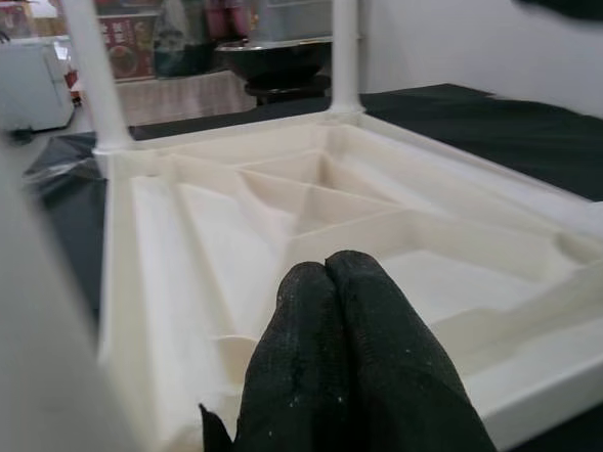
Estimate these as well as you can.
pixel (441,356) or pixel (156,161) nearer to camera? Pixel (441,356).
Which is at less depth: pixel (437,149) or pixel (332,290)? Pixel (332,290).
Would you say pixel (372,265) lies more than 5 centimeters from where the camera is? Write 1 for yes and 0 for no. 1
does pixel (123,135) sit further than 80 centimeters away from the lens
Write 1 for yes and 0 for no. 0
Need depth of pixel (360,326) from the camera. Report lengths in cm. Roughly 6.9 centimeters.
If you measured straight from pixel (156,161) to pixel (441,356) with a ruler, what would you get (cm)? Roughly 48.9 centimeters.
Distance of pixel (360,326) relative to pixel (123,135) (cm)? Roughly 53.6 centimeters.
